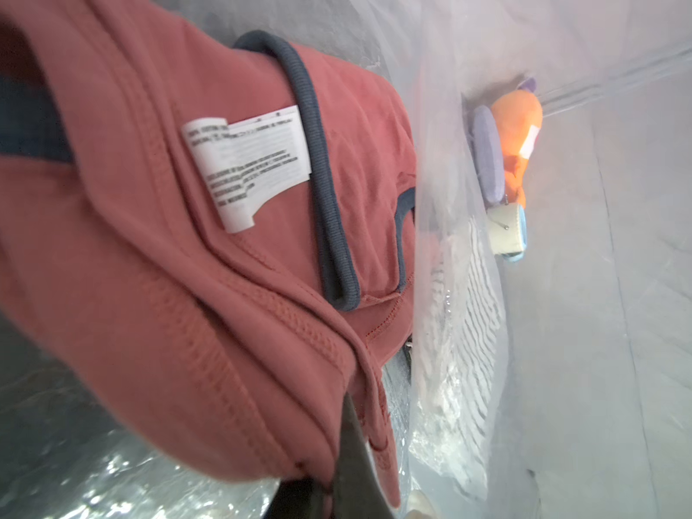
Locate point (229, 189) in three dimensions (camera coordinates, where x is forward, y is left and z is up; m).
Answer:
(0.091, 0.038, 0.021)

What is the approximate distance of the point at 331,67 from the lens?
162 mm

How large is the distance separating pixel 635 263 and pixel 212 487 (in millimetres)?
760

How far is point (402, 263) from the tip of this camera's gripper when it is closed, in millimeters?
109

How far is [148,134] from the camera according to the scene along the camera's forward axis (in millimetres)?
72

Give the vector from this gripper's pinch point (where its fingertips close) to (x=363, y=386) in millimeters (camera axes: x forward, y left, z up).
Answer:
(22, -13, 1)

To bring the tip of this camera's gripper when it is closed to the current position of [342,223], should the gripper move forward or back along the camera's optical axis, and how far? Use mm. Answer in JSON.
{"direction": "forward", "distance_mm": 54}

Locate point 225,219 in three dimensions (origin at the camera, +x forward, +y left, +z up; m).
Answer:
(0.090, 0.038, 0.012)

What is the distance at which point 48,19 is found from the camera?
0.198 feet

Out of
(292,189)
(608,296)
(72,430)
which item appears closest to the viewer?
(72,430)

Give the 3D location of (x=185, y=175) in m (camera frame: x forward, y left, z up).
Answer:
(0.080, 0.046, 0.023)

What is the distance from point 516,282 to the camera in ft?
2.262

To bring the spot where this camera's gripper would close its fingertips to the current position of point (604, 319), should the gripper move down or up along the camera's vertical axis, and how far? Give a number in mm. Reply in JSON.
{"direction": "down", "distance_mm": 61}

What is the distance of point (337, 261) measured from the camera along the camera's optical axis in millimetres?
141

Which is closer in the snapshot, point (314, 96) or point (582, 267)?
point (314, 96)

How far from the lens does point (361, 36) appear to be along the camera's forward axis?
24.4 centimetres

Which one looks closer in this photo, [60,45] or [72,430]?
[60,45]

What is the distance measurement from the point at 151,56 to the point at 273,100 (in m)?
0.050

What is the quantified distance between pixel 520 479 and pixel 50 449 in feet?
2.305

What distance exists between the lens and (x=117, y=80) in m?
0.069

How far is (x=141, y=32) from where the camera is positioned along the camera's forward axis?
80 mm

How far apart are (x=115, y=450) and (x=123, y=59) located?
113mm

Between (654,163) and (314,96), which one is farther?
(654,163)

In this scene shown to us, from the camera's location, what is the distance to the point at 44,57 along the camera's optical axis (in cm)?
5.9

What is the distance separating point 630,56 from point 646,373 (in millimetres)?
539

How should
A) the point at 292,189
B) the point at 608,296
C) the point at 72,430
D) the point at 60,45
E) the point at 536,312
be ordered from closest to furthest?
1. the point at 60,45
2. the point at 72,430
3. the point at 292,189
4. the point at 608,296
5. the point at 536,312
